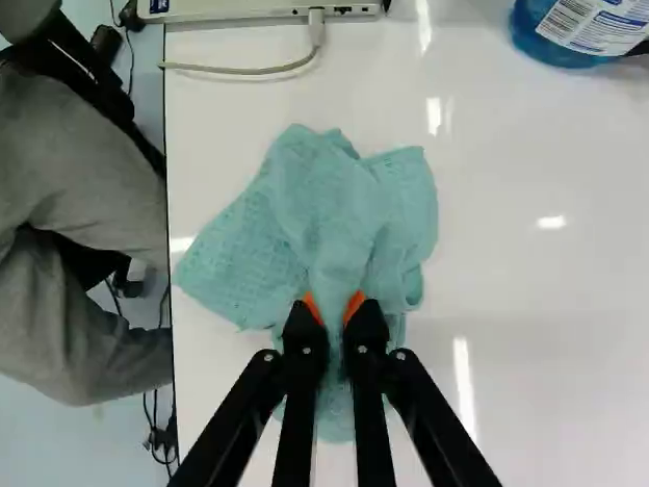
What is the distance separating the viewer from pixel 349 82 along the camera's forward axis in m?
0.23

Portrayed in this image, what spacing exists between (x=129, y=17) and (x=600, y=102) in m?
1.59

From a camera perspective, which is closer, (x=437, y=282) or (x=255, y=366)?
(x=255, y=366)

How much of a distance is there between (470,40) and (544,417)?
1.115 feet

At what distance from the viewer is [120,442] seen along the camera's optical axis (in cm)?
91.3

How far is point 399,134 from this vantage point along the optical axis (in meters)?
0.22

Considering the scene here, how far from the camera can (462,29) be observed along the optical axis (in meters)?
0.23

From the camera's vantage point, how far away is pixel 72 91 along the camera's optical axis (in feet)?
1.49

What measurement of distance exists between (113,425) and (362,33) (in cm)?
138.9

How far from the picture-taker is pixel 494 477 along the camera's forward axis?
0.237 feet

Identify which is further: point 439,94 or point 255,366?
point 439,94

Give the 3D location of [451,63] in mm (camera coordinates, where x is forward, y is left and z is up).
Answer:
(227, -117, 165)

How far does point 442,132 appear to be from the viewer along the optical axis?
0.22 m

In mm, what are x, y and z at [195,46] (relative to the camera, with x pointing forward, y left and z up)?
(232, 117, 179)

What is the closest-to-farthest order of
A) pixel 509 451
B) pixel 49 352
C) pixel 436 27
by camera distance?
pixel 509 451, pixel 436 27, pixel 49 352

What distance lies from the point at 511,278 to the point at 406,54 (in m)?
0.22

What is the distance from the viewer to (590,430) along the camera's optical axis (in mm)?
185
